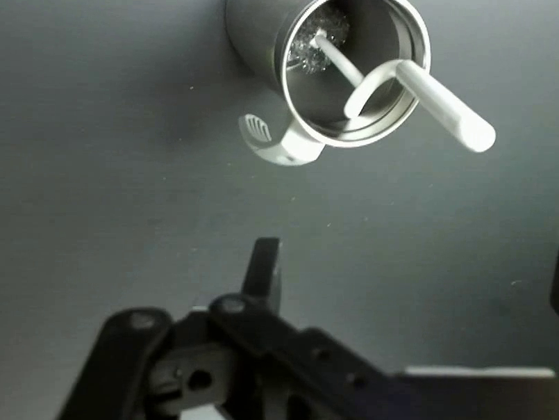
Operator: The point at (446,144) and the point at (428,312): which is further from the camera?
Robot: the point at (428,312)
Operator: The point at (540,139) and the point at (421,326): which is further from the camera?
Robot: the point at (421,326)
Operator: The point at (392,108) and the point at (314,25): which is further from the camera?
Robot: the point at (314,25)
Operator: does the point at (373,200) exceed 40 inches in distance from the camera
Reply YES or NO.
Robot: NO
Operator: I'd like to know the distance between the point at (540,139) and the point at (314,25). Measure in inches.
Robot: ~13.7 inches
Operator: I'm wondering how far the point at (428,312) is from the point at (373,200). Measure in inches.
Robot: ~8.0 inches
